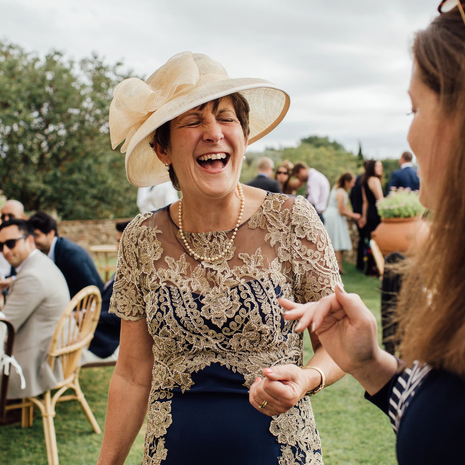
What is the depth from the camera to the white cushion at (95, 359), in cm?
465.2
